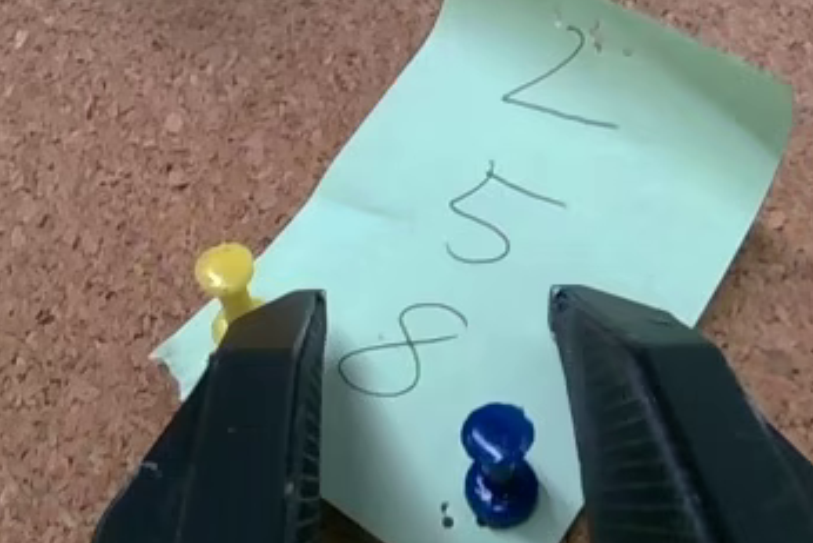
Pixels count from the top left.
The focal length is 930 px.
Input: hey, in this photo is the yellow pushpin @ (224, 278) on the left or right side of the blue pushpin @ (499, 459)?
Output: left
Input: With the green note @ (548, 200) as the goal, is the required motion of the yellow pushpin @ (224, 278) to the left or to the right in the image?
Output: right
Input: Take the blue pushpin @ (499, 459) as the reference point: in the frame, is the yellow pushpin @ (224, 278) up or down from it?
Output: up
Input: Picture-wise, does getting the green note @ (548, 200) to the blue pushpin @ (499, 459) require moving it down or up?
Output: down
